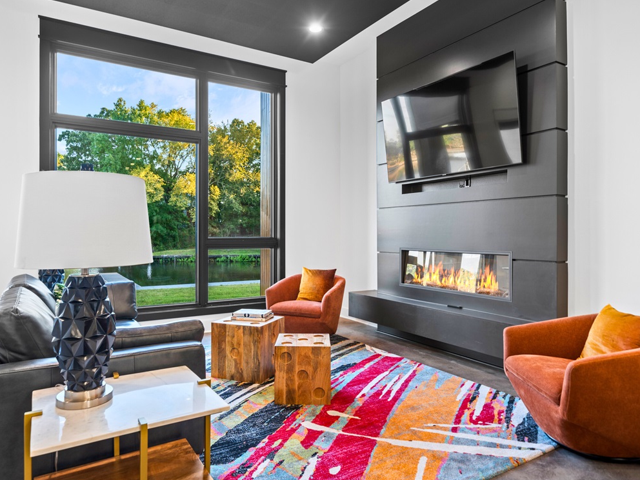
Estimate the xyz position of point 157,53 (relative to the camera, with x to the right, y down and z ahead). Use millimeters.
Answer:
(-1767, -2036, 4597)

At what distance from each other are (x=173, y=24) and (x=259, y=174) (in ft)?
6.23

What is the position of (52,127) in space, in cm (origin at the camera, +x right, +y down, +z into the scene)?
(-261, -110, 412)

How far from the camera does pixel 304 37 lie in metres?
4.51

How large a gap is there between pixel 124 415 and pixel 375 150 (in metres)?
4.28

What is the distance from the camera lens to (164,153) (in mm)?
4738

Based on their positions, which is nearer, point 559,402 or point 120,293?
point 559,402

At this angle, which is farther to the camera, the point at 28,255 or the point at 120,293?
the point at 120,293

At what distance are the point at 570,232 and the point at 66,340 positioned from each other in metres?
3.21

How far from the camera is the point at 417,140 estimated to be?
4.10m

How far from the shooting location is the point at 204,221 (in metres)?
4.91

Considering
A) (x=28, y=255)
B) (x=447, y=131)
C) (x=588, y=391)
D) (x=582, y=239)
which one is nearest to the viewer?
(x=28, y=255)

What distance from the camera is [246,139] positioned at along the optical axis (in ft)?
17.4

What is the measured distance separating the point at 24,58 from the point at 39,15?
0.45 meters

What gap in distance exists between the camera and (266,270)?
5.45 m

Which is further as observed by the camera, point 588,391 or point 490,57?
point 490,57

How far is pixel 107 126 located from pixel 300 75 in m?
2.47

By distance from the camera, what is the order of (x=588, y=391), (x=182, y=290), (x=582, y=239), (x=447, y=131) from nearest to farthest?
(x=588, y=391), (x=582, y=239), (x=447, y=131), (x=182, y=290)

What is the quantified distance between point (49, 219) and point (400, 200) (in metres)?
3.53

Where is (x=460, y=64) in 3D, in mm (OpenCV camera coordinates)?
(1249, -1560, 3762)

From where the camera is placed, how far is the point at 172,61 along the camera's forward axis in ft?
15.3

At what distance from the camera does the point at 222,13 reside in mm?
4024

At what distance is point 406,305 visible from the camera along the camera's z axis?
13.1 ft
